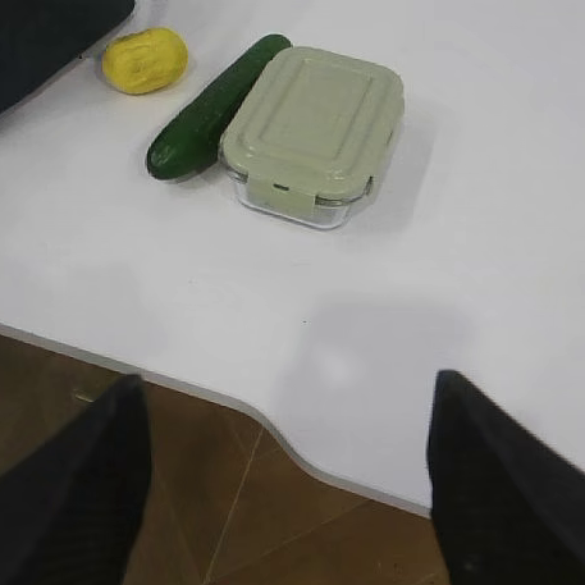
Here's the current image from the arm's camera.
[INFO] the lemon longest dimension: 6.7 cm
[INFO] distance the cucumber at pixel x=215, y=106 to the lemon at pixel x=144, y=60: 8.1 cm
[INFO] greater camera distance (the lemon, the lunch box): The lemon
